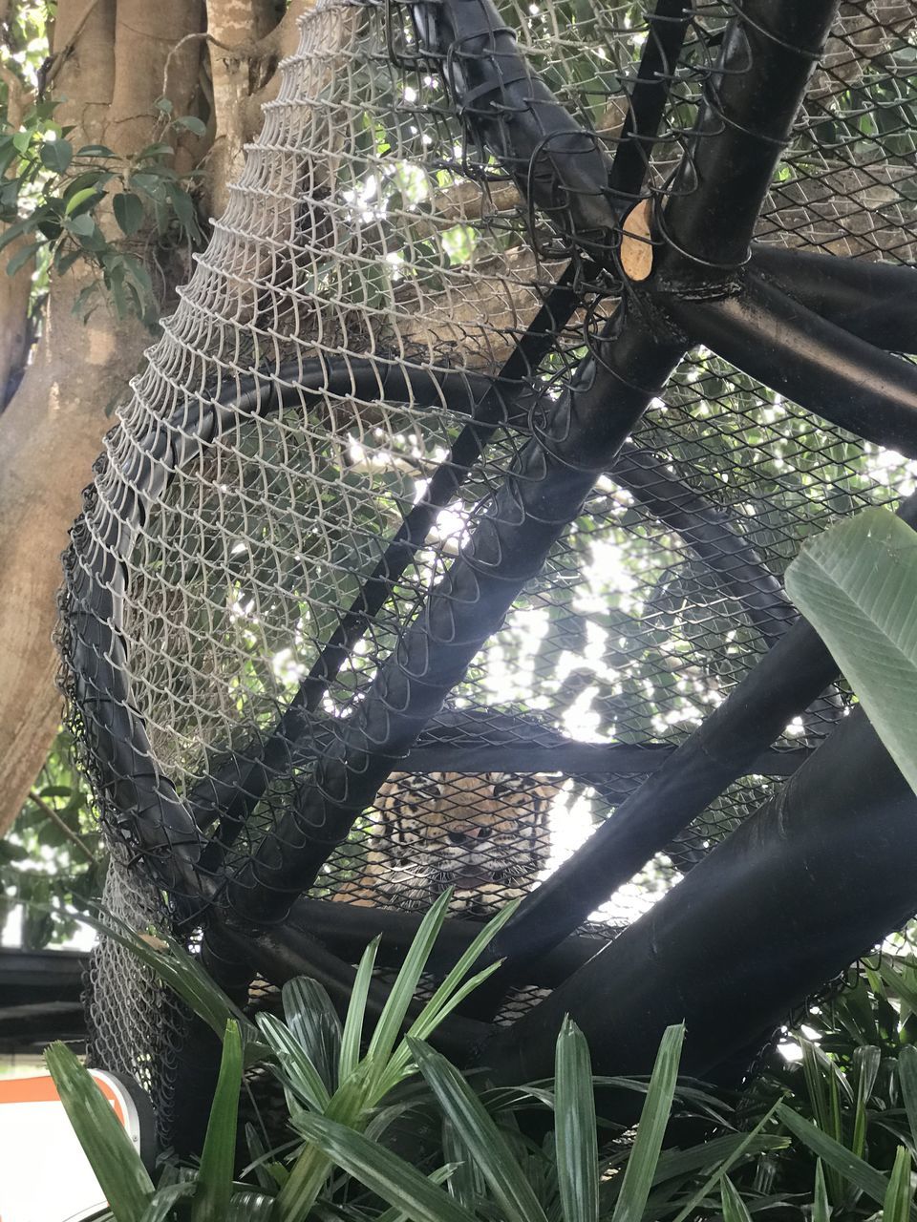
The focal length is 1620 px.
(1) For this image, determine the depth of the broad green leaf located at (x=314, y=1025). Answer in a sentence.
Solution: Its depth is about 1.80 m.
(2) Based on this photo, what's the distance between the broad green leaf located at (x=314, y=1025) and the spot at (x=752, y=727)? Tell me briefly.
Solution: Roughly 0.59 m in a straight line.
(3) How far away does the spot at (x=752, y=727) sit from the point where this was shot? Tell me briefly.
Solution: 1.65 m or so.
